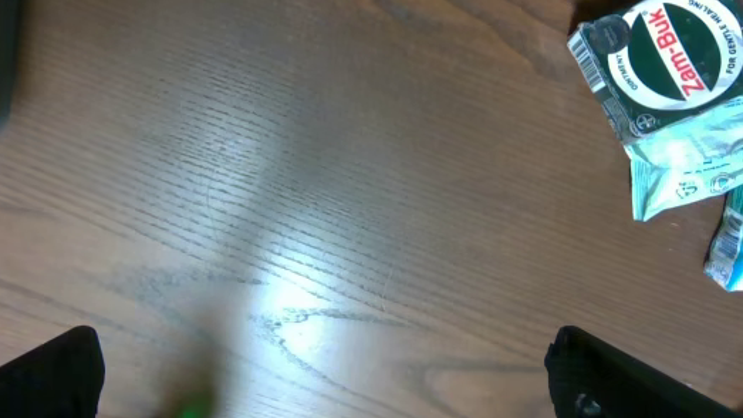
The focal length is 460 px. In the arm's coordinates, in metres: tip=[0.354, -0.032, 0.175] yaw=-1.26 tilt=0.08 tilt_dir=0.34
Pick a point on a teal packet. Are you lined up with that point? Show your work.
Teal packet: at (738, 266)
Where the gripper would land: (319, 134)
Error right in the image ≈ 0.243 m
Error up in the image ≈ -0.068 m
Image right, in the arm's axes = (cos(yaw), sin(yaw)) = (cos(-1.26), sin(-1.26)) = (0.306, -0.952)
Image up, in the arm's axes = (-sin(yaw), cos(yaw)) = (0.952, 0.306)
Move = error right × image right + error up × image up = 0.243 × (0.306, -0.952) + (-0.068) × (0.952, 0.306) = (0.010, -0.252) m
New position = tip + move = (0.354, -0.032) + (0.010, -0.252) = (0.364, -0.284) m
Distance to move = √(0.010² + (-0.252)²) = 0.252 m
Lined up (within 0.02 m)? 0.252 ≥ 0.02, so no
